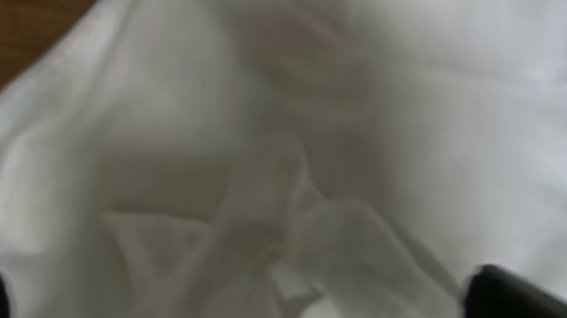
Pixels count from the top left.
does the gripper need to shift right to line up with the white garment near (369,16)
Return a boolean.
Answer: true
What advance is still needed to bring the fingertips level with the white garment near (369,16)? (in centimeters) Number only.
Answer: 14.2
